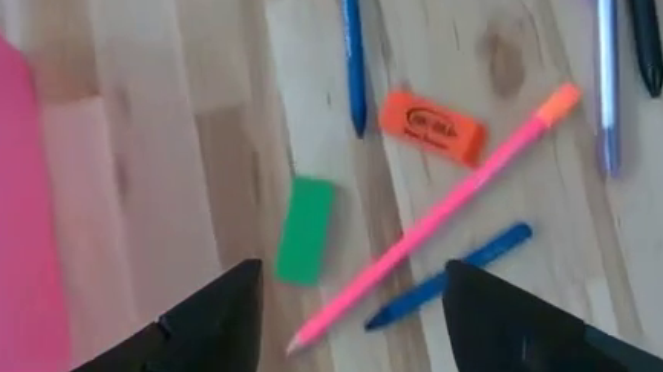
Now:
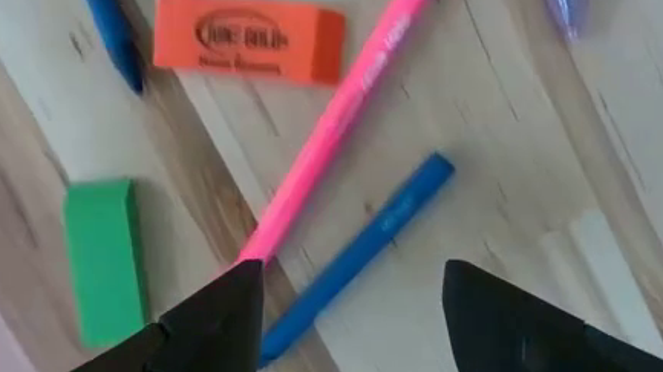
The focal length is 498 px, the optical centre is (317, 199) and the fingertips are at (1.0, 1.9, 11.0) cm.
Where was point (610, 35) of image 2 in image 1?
[630, 186]
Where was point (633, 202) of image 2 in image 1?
[624, 281]
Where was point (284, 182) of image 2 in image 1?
[427, 213]
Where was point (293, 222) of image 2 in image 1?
[426, 239]
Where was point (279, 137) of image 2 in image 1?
[431, 186]
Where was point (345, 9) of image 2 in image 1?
[489, 129]
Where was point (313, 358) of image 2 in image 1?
[411, 329]
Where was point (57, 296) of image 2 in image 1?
[262, 243]
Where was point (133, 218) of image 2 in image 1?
[330, 207]
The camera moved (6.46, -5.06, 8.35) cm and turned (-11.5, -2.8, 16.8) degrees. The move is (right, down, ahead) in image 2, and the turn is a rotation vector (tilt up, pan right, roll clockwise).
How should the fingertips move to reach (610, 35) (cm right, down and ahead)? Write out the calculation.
In image 1: (630, 186)
Lens distortion: small
Corrected for the turn = (630, 186) rotated by (11.5, 2.8, -16.8) degrees = (646, -19)
Parallax in y = -19 - 35 = -54 px
Pixels from centre = -19 - 199 = -218 px
Depth = (focal length · move down - pixels from centre · move ahead) / parallax = (498 · (-5.06) - (-218) · 8.35) / (-54) = (-2519.88 - (-1820.3)) / (-54) = -699.58 / (-54) = 13.0 cm
Right of the camera = (x - centre x) · depth / focal length = (610 - 317) · 13.0 / 498 = 7.6 cm
Down from the camera = (y - centre y) · depth / focal length = (35 - 199) · 13.0 / 498 = -4.3 cm
From the fingertips = (right, down, depth) - fingertips = (7.6, -4.3, 13.0) - (1.0, 1.9, 11.0) = (6.6, -6.2, 2.0) cm
Between the fingers? no
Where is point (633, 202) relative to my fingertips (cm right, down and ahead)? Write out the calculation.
In image 1: (624, 281)
Lens distortion: small
Corrected for the turn = (624, 281) rotated by (11.5, 2.8, -16.8) degrees = (657, 84)
Parallax in y = 84 - 202 = -118 px
Pixels from centre = 84 - 199 = -115 px
Depth = (focal length · move down - pixels from centre · move ahead) / parallax = (498 · (-5.06) - (-115) · 8.35) / (-118) = (-2519.88 - (-960.25)) / (-118) = -1559.63 / (-118) = 13.2 cm
Right of the camera = (x - centre x) · depth / focal length = (633 - 317) · 13.2 / 498 = 8.4 cm
Down from the camera = (y - centre y) · depth / focal length = (202 - 199) · 13.2 / 498 = 0.1 cm
From the fingertips = (right, down, depth) - fingertips = (8.4, 0.1, 13.2) - (1.0, 1.9, 11.0) = (7.4, -1.8, 2.2) cm
Between the fingers? no
